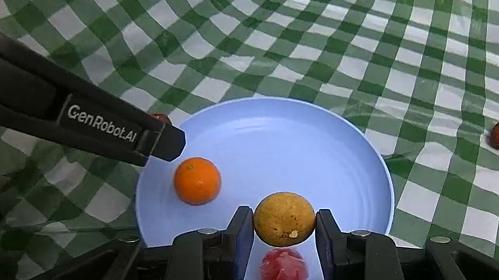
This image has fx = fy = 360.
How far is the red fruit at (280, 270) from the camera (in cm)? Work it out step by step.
Physical span ≈ 3.2 cm
Edges: (258, 273), (307, 267)
Apparent span = sqrt((307 - 258)^2 + (273 - 267)^2) = 49 px
Depth = focal length * physical span / apparent span = 360 * 3.2 / 49 = 23.5 cm
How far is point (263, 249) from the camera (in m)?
0.26
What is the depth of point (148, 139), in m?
0.13
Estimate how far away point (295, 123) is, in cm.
33.7
